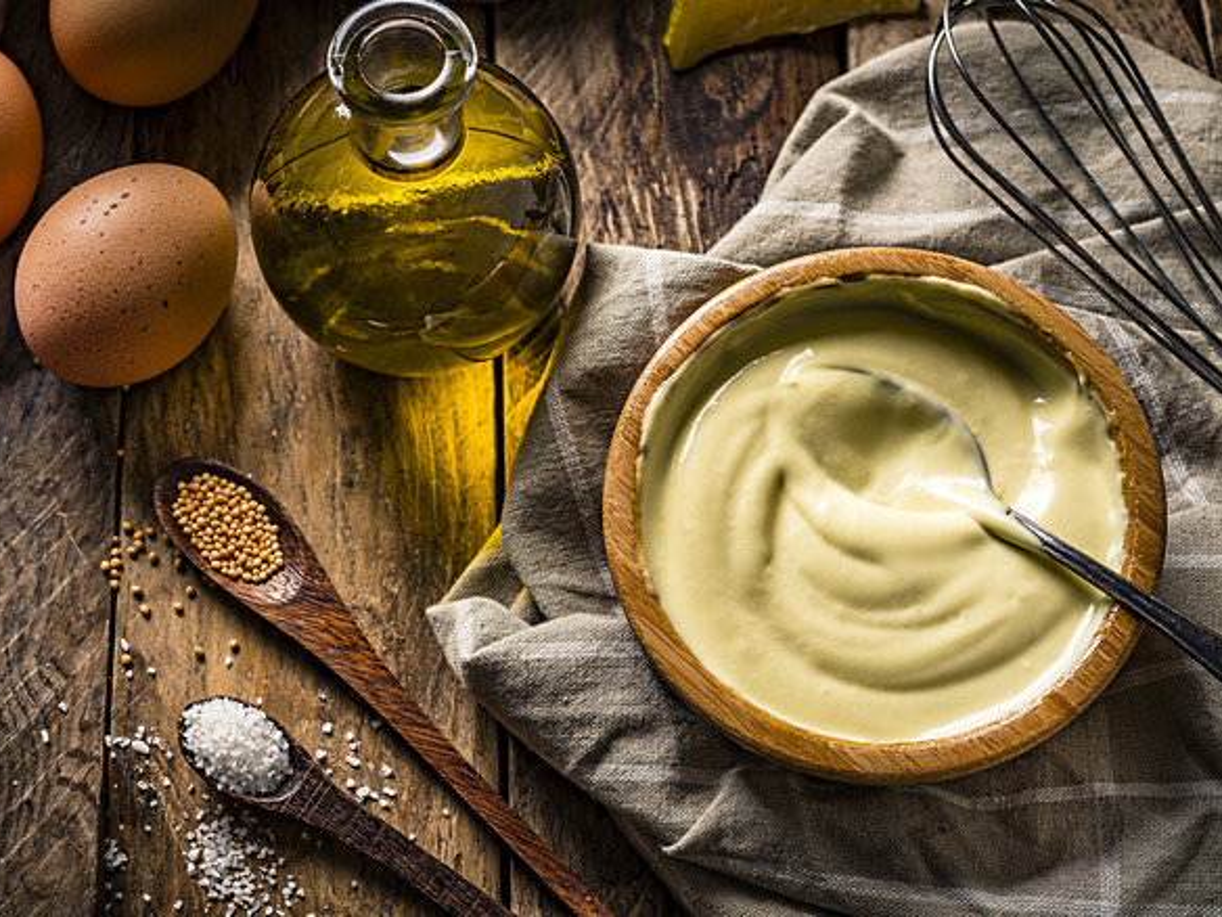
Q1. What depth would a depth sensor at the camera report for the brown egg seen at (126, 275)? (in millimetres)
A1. 435 mm.

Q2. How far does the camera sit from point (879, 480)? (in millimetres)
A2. 417 mm.

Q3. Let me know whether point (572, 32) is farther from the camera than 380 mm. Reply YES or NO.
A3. YES.

